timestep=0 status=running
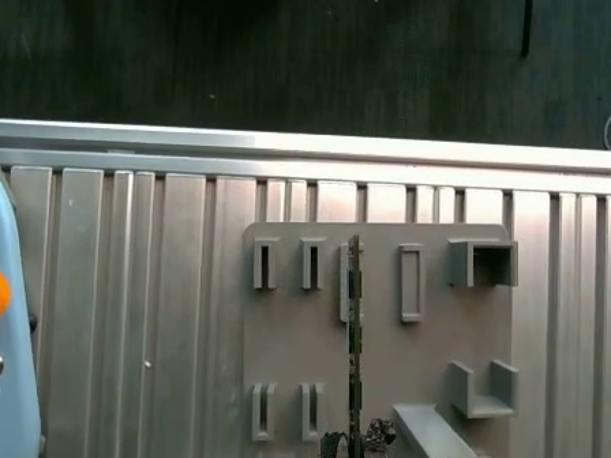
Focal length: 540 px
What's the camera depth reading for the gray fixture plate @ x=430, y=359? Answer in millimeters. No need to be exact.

416

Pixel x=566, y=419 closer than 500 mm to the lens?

yep

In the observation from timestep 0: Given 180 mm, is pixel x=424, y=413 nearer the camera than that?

nope

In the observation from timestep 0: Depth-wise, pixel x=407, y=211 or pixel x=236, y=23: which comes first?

pixel x=407, y=211

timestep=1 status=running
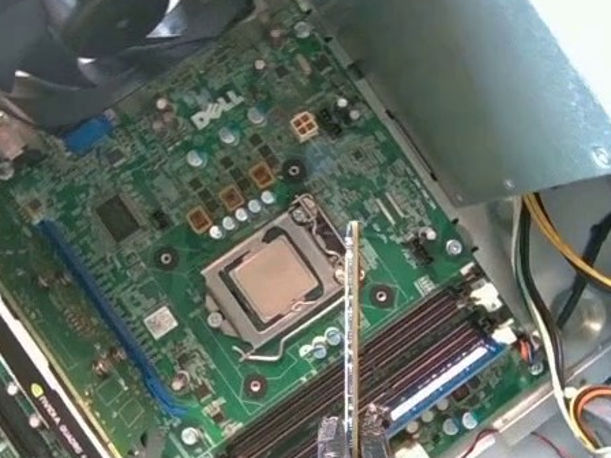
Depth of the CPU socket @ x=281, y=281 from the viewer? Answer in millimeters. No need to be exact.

259

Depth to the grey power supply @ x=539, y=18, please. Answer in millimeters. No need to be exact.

130

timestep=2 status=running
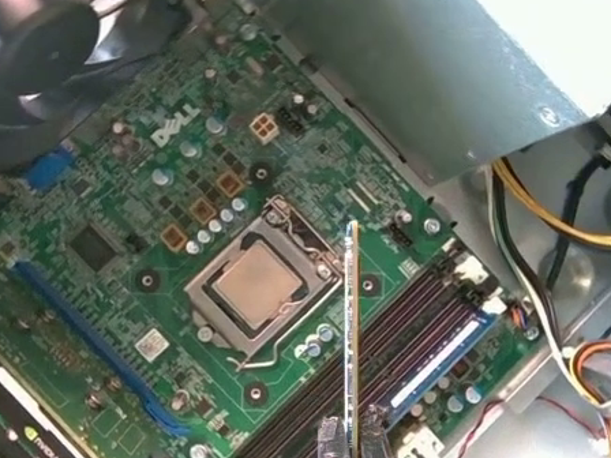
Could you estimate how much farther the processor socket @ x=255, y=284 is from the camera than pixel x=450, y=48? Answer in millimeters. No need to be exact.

102

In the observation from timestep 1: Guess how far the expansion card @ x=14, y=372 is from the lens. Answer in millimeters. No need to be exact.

191

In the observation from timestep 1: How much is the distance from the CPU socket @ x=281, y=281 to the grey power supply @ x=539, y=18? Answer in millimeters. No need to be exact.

165

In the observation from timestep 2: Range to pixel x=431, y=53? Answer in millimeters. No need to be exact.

167

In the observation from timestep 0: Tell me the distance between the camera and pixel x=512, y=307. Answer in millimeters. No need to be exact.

426

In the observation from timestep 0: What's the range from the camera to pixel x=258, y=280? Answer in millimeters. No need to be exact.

393

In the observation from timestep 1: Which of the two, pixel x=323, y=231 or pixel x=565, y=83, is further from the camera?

pixel x=323, y=231

